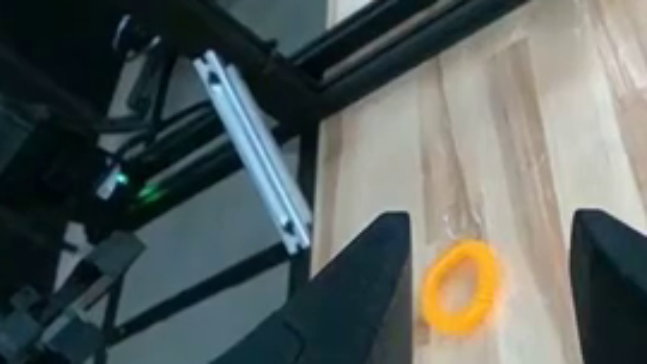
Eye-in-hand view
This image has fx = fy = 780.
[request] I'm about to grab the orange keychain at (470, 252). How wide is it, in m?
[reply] about 0.053 meters
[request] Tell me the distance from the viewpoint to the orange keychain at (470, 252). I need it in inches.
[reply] about 17.2 inches
